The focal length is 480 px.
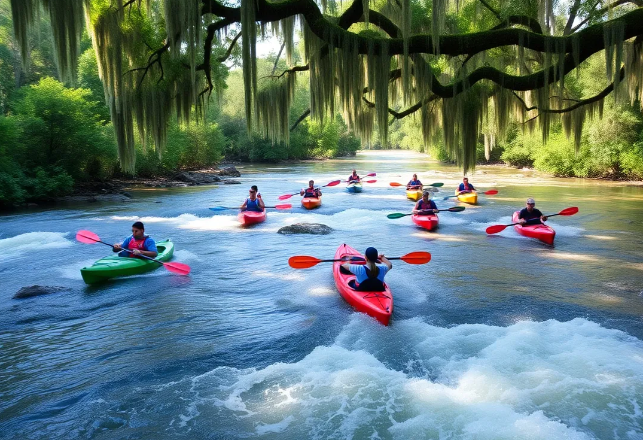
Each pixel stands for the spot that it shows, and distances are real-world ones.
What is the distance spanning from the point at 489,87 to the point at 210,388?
8.33m

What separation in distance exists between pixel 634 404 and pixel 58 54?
382 inches

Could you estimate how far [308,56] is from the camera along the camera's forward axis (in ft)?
32.3

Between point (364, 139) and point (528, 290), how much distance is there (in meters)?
5.80

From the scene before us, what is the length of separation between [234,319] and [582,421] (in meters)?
5.26

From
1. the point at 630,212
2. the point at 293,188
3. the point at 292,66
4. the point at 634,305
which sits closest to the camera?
the point at 634,305

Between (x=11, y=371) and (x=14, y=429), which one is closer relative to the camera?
(x=14, y=429)

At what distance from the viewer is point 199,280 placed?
34.5ft

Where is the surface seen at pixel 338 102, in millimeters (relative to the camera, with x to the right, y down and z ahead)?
(421, -2823, 11564)

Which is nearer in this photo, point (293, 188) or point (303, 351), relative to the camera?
point (303, 351)

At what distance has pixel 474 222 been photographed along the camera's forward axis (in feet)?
55.8

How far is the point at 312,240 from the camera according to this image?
14165mm

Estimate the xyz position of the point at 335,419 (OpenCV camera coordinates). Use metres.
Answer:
(0.15, 2.11, 5.13)

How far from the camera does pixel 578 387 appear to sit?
18.5ft

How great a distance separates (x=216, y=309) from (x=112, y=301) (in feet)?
6.92

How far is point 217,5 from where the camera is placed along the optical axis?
8.28 metres

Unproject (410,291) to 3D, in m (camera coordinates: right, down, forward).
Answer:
(1.79, 1.44, 9.60)

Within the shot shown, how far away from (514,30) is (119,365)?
7.73 metres

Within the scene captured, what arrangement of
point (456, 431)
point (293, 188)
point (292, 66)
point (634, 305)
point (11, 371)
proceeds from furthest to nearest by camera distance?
1. point (293, 188)
2. point (292, 66)
3. point (634, 305)
4. point (11, 371)
5. point (456, 431)

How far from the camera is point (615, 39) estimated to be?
7282mm

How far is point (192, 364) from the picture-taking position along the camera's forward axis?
6.44 m

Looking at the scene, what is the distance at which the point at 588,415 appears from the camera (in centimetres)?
507

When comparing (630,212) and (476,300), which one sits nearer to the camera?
(476,300)
